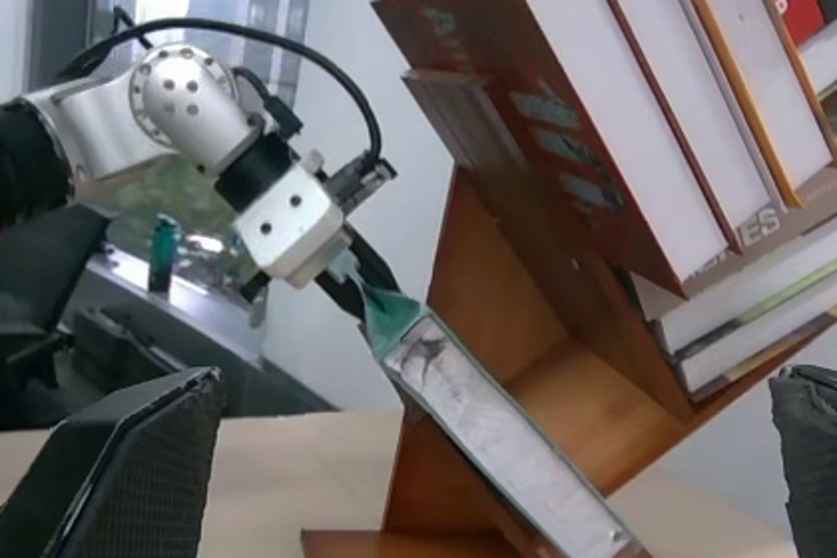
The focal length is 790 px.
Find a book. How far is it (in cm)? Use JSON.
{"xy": [497, 447], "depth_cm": 38.1}
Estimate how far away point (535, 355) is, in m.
0.584
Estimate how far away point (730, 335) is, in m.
0.444
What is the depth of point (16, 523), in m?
0.066
